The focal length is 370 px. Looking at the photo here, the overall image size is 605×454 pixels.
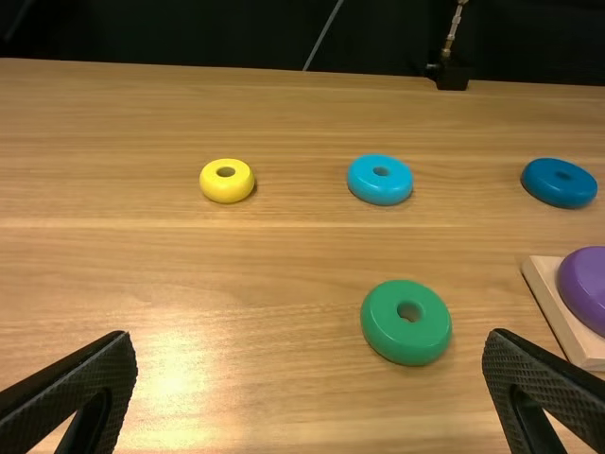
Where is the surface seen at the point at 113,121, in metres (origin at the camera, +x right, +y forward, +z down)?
(-0.219, 0.419, -0.118)

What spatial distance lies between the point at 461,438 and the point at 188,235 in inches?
9.01

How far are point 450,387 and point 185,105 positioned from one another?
0.419 metres

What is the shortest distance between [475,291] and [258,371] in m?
0.167

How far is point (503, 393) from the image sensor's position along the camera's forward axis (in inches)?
2.89

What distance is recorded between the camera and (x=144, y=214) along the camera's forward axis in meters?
0.311

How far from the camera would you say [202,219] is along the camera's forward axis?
31.0 centimetres

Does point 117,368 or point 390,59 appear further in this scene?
point 390,59

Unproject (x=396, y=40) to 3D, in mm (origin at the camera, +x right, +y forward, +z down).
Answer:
(146, 590, -297)

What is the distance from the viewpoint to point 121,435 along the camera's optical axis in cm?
18.6

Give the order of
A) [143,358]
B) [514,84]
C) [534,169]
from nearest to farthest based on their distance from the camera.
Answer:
[143,358] < [534,169] < [514,84]

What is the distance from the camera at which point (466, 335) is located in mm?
245

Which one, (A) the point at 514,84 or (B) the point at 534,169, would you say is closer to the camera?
(B) the point at 534,169

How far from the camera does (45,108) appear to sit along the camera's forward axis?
43.2cm

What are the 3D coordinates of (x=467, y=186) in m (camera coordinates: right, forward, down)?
(0.163, 0.372, -0.039)

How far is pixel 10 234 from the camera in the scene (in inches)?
11.13

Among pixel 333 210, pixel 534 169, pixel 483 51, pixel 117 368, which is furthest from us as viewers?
pixel 483 51

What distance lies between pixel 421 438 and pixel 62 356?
0.684 ft

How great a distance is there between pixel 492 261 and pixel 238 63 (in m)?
0.481

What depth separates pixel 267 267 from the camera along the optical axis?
0.277 m

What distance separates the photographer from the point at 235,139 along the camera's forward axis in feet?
1.339

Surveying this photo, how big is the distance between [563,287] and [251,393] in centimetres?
21.3

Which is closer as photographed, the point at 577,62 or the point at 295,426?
the point at 295,426
